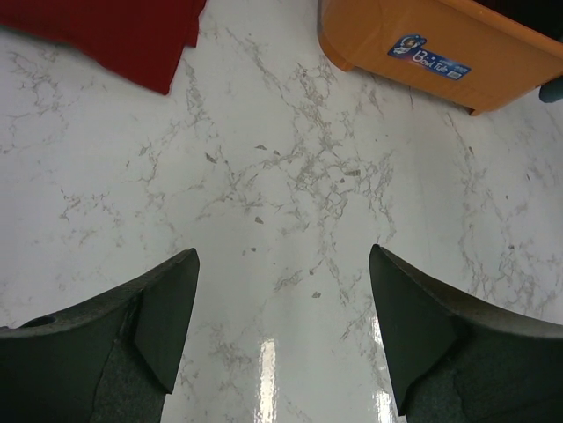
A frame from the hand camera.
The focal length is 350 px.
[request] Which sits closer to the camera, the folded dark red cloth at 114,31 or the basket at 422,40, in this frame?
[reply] the folded dark red cloth
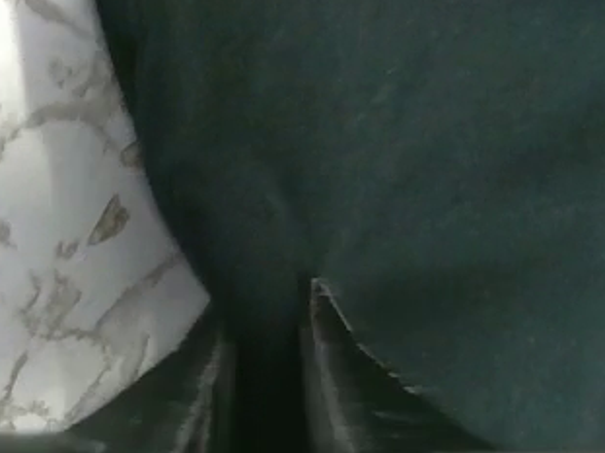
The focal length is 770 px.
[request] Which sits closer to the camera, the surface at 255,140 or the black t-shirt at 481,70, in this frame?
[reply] the surface at 255,140
